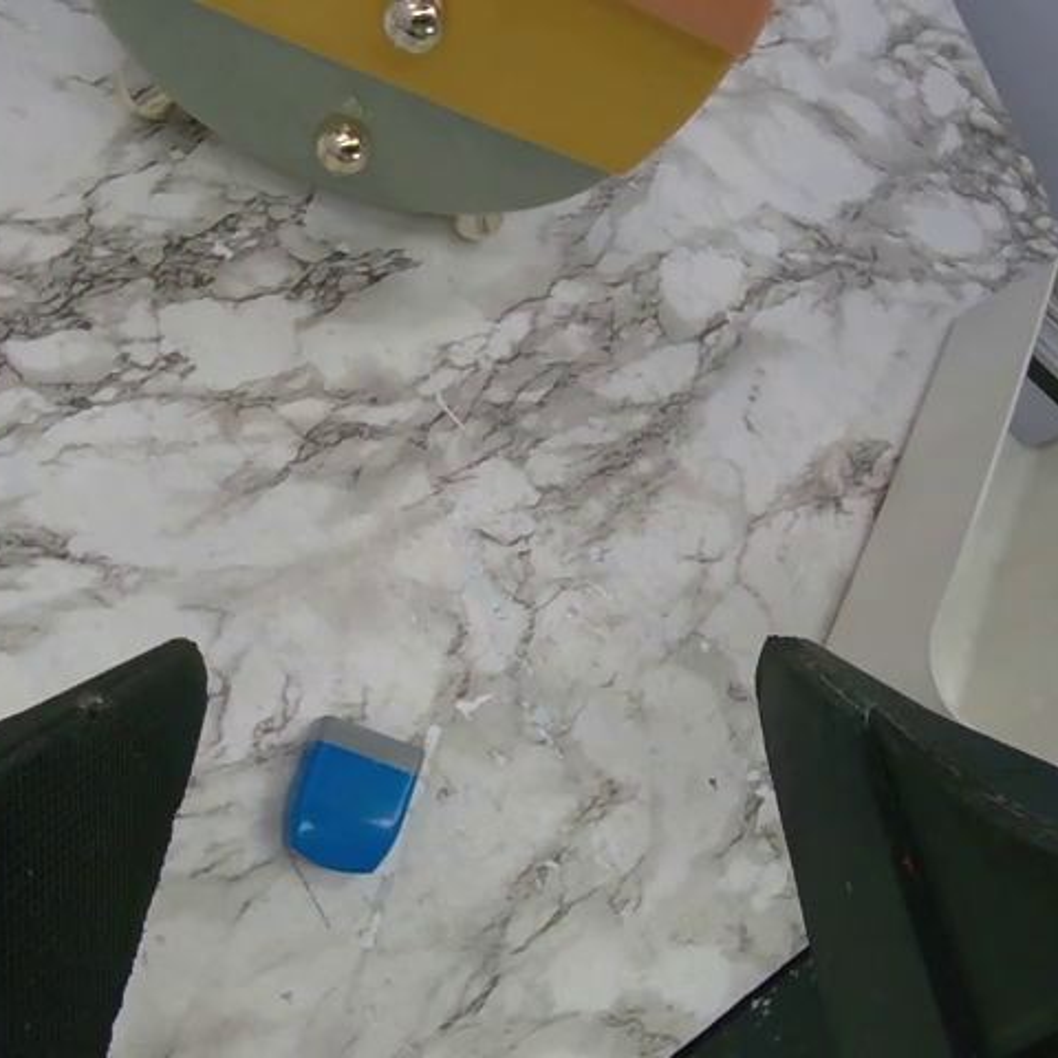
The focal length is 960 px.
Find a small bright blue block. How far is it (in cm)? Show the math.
Position in the image: (351, 792)
Edges: (326, 867), (372, 731)
Size in the image = √((372 − 326)² + (867 − 731)²) = 144 px
True size ≈ 5.1 cm
Depth = focal length × true size / size in the image = 960 × 5.1 / 144 = 34.0 cm
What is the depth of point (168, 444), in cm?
37.9
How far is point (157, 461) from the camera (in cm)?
37.5
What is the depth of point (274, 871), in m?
0.357
